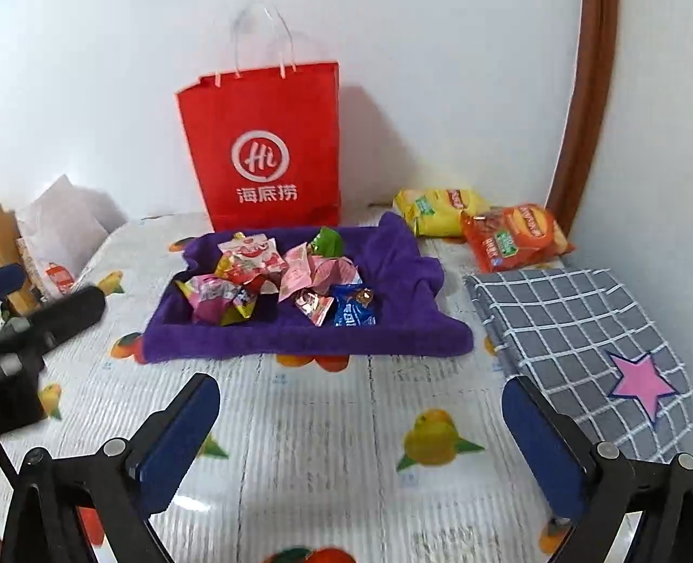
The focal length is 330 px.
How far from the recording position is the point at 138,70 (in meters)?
0.430

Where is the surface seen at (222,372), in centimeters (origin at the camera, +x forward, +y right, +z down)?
(35.1, -14.2, 10.3)

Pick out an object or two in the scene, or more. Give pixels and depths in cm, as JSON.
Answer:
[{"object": "orange chip bag", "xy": [511, 234], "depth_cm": 47.2}, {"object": "purple towel", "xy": [387, 335], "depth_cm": 35.4}, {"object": "yellow chip bag", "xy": [436, 205], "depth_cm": 53.9}, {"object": "fruit-printed bench cover", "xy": [312, 454], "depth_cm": 27.8}, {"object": "snack packets", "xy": [274, 285], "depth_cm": 41.4}, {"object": "red paper bag", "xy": [262, 151], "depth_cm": 44.4}]

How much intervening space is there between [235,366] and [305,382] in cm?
8.6

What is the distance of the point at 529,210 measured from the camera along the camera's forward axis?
496mm

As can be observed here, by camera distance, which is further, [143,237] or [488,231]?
[143,237]

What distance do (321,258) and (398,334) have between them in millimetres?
138

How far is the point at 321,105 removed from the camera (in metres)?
0.403

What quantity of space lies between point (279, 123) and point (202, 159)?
136 millimetres

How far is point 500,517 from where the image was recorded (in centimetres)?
21.6

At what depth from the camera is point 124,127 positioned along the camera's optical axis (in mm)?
502

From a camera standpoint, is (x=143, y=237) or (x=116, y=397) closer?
(x=116, y=397)

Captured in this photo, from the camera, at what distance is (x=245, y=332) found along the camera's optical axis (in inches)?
13.87

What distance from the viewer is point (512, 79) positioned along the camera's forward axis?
0.473 meters

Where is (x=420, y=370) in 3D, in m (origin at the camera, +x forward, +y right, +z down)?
(0.351, 0.081, 0.098)

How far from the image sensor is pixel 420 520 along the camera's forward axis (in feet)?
0.737

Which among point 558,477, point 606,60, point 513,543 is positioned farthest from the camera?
point 606,60

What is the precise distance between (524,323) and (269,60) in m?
0.554
